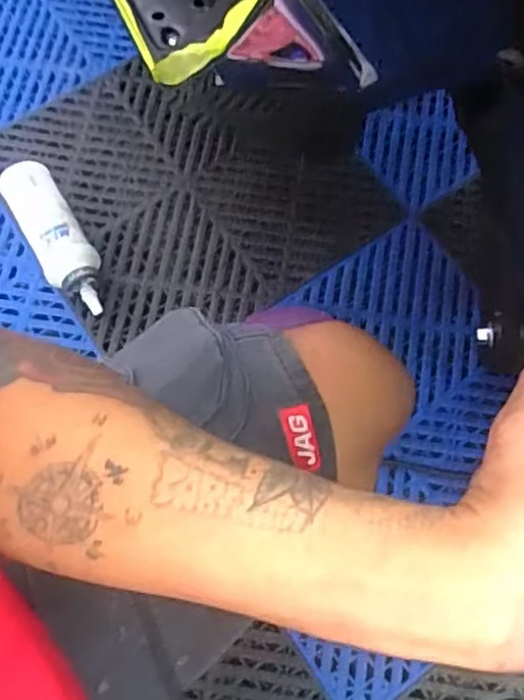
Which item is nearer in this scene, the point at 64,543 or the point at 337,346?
the point at 64,543

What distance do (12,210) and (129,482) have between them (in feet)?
2.228

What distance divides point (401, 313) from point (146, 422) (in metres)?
0.581

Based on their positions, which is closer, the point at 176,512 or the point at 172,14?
the point at 176,512

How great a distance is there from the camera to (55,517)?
27.2 centimetres

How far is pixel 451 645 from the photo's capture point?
246 millimetres

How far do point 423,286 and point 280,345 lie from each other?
41.4cm

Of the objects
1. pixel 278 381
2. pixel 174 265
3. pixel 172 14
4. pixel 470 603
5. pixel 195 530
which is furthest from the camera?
pixel 174 265

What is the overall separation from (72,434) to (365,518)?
11.7cm

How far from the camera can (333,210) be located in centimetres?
88.3

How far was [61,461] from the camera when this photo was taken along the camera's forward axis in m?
0.271

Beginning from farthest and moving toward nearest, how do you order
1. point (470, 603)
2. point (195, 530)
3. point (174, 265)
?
point (174, 265)
point (195, 530)
point (470, 603)

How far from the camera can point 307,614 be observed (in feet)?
0.848

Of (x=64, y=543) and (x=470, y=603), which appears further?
(x=64, y=543)

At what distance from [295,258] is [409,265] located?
0.140 meters

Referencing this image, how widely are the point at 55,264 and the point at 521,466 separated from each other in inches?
25.17

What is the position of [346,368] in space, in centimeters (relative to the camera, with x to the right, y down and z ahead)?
(5.7, 1.3, 47.0)

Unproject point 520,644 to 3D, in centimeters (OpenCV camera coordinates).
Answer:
(9.2, 10.5, 24.4)

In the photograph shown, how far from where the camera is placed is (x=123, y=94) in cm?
97.5

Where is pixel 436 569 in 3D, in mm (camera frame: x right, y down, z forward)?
(62, 78, 243)

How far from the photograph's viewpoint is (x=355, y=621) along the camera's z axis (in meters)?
0.254

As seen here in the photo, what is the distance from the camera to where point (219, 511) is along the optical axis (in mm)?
263

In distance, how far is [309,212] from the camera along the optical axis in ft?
2.898
